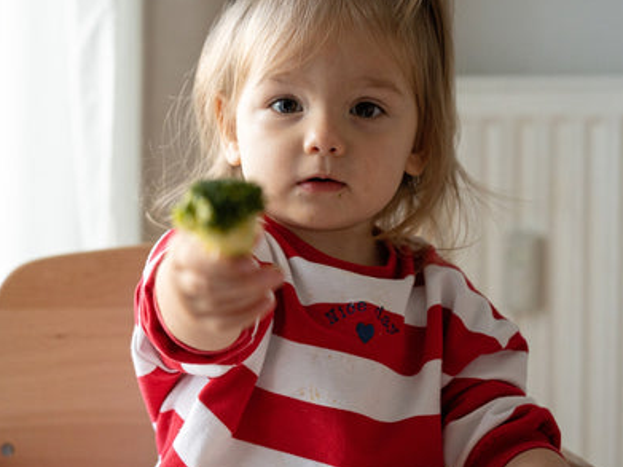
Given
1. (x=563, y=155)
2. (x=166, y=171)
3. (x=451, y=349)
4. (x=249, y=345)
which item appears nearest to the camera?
(x=249, y=345)

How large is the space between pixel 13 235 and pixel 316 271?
59cm

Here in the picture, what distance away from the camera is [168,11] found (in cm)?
140

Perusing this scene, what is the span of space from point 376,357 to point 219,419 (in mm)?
134

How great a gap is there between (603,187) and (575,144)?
8cm

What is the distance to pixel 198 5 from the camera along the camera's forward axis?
1409 millimetres

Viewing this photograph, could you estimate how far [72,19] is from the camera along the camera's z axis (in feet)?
4.39

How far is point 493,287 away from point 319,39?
2.84 ft

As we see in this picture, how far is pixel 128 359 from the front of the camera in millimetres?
1043

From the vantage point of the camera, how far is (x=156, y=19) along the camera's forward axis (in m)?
1.40

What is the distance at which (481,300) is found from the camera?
3.06ft

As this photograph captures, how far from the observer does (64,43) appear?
1361mm

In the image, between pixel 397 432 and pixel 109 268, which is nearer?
pixel 397 432

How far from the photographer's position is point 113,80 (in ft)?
4.39

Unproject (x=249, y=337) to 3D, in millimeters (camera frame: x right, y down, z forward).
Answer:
(-44, 73, 759)

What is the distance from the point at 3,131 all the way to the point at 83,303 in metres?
0.39

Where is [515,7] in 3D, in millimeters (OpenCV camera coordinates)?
(320, -356, 1709)

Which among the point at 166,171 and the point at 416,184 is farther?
the point at 166,171

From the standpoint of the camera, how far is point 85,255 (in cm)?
104

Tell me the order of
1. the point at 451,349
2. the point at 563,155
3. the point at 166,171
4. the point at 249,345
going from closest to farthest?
1. the point at 249,345
2. the point at 451,349
3. the point at 166,171
4. the point at 563,155

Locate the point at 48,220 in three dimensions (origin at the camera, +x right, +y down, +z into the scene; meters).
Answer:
(-0.33, -0.02, 1.35)

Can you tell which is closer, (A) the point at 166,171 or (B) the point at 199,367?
(B) the point at 199,367

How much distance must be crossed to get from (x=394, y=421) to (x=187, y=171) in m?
0.54
